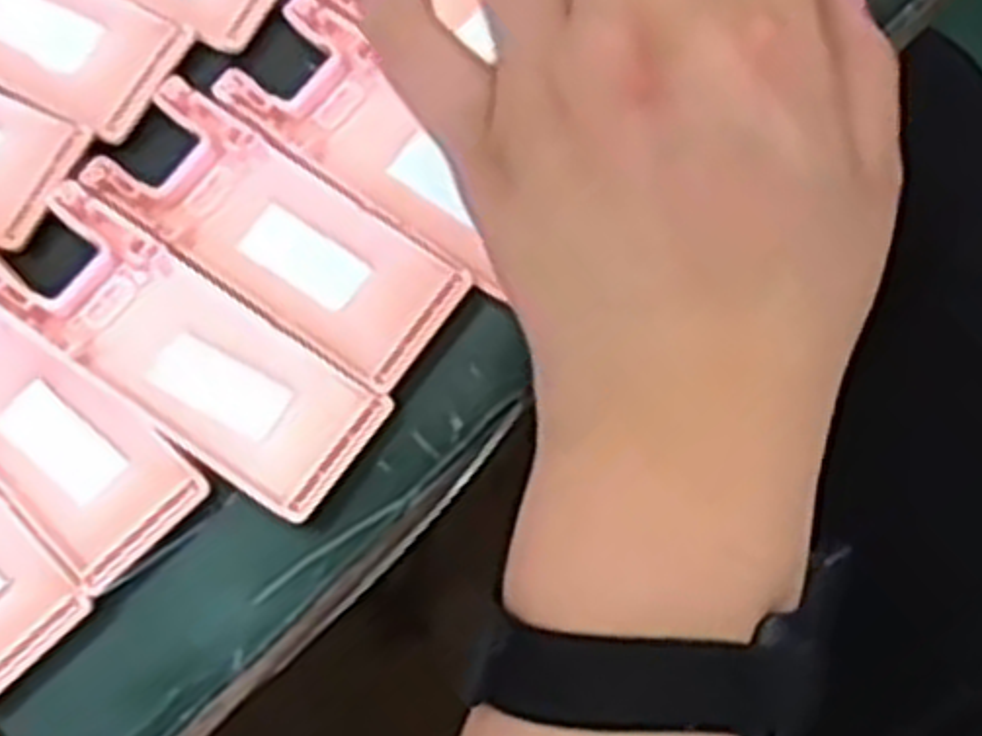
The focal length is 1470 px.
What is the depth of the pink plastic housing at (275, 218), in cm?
39.7
